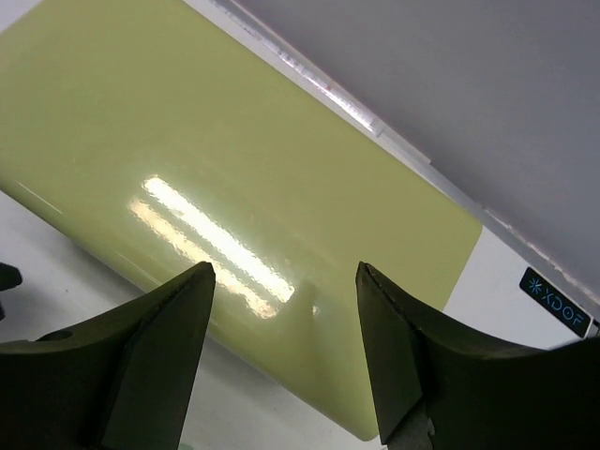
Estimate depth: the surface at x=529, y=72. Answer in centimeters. 32.2 centimetres
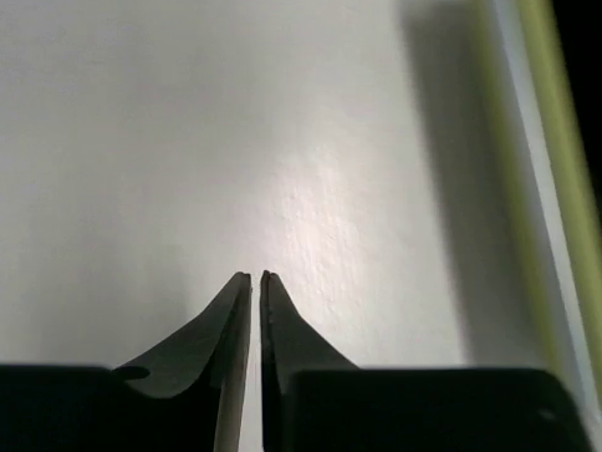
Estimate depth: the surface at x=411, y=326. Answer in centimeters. 28.1 centimetres
